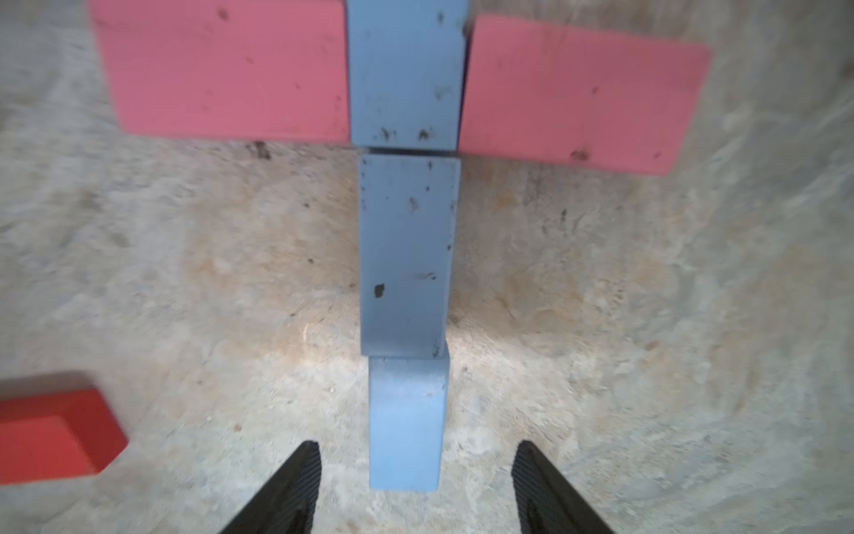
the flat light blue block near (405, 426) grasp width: 1 inch
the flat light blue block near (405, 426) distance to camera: 4 inches
